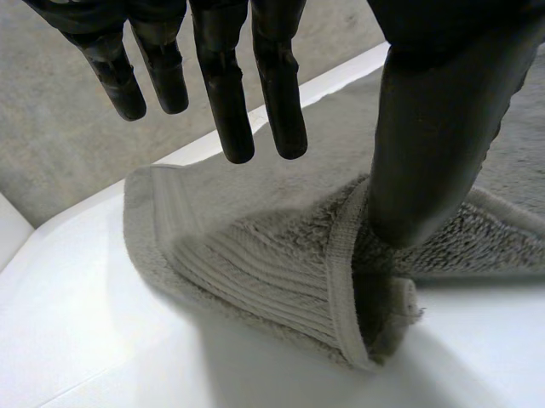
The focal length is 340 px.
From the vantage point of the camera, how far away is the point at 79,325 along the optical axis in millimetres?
281

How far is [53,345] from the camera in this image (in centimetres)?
27.2

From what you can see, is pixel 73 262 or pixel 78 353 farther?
pixel 73 262

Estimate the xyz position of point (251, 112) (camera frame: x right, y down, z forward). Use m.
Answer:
(-0.046, -0.199, 0.706)

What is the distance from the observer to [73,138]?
2.069 ft

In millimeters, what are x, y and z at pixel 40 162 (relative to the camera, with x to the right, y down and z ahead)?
(-441, -84, 628)

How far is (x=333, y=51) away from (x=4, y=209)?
0.718 metres

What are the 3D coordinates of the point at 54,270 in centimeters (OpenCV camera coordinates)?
(-26.8, 7.8, 40.5)

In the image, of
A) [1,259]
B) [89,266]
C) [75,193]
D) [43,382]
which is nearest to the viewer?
[43,382]

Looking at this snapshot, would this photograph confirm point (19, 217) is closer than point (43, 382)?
No

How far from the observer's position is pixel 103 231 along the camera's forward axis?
0.442m

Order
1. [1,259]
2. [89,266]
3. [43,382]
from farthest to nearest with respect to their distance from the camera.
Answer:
1. [1,259]
2. [89,266]
3. [43,382]

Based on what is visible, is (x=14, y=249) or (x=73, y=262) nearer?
(x=73, y=262)

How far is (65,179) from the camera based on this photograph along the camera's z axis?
2.134ft

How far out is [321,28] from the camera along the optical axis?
2.307ft

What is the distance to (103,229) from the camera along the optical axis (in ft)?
1.482

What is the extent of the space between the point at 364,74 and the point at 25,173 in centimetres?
66.3

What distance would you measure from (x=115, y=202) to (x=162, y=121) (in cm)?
22.1

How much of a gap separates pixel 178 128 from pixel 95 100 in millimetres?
156

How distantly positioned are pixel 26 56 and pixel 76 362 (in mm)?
566

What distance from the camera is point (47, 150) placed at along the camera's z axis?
62.4 centimetres

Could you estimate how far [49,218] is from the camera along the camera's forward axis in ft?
2.166

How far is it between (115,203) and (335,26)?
57.2 centimetres
